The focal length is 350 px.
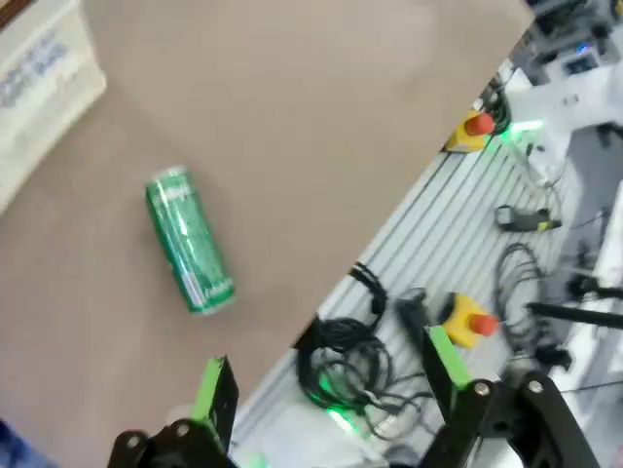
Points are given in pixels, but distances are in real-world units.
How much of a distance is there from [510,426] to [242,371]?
345 mm

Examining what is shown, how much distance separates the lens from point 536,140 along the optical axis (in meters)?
0.696

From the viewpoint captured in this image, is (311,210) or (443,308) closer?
(311,210)

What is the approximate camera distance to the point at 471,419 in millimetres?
80

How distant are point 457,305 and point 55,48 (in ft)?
2.252

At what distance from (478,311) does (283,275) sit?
410mm

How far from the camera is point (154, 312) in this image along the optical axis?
0.351 m

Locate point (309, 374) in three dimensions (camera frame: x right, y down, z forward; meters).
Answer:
(-0.014, 0.188, 0.517)

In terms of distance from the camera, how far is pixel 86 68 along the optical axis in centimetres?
22.0

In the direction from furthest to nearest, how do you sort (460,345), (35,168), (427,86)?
(460,345) > (427,86) > (35,168)

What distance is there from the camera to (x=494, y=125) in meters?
0.659

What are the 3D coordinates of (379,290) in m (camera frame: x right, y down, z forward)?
(0.103, 0.063, 0.581)

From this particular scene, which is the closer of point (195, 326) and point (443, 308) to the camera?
point (195, 326)

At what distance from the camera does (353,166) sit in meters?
0.426

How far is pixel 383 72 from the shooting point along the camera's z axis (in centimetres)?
43.8

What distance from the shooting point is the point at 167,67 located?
340mm

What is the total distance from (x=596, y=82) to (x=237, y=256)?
78.5 cm

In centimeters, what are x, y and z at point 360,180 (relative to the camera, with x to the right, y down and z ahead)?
(5.3, -8.9, 43.0)

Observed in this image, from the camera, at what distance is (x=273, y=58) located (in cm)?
38.4

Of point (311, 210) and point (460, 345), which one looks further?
point (460, 345)

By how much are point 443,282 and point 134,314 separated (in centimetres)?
53.1

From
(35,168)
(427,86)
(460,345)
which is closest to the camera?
(35,168)

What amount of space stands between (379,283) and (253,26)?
0.434 m
